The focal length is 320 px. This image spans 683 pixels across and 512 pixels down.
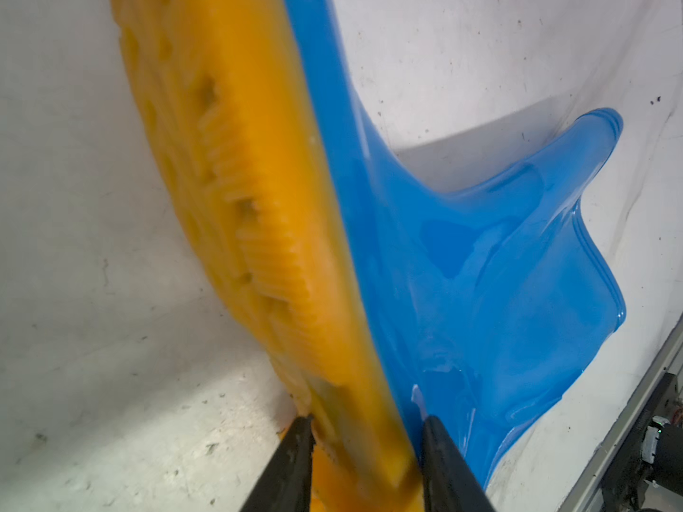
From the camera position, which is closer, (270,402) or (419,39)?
(270,402)

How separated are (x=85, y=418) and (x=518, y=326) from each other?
234mm

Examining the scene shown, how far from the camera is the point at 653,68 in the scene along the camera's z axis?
1.072 feet

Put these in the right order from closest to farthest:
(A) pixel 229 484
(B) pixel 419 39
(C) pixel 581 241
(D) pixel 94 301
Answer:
(D) pixel 94 301
(A) pixel 229 484
(B) pixel 419 39
(C) pixel 581 241

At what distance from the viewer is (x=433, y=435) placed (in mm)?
83

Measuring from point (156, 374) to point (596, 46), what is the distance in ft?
1.236

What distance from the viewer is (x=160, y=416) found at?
0.379 feet

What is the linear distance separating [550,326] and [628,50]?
0.268m

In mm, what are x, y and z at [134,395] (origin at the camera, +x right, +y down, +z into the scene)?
(-70, 44, 112)

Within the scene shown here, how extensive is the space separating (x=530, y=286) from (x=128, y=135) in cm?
24.4

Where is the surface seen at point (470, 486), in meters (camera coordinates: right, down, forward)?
(0.027, 0.045, 0.067)

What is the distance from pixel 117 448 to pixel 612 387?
16.15 inches

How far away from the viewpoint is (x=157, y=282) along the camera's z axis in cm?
11.3

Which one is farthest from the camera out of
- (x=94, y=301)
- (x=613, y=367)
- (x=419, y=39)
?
(x=613, y=367)

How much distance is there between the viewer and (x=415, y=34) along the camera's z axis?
0.160 meters

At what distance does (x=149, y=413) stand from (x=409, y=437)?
90mm

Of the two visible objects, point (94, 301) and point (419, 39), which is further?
point (419, 39)

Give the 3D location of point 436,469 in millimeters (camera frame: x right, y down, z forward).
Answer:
(22, 46, 73)

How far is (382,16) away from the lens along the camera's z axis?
149 mm

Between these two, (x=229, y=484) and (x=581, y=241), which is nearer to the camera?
(x=229, y=484)

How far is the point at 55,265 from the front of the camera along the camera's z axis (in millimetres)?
99

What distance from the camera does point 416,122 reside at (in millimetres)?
164

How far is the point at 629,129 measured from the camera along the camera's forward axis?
11.91 inches
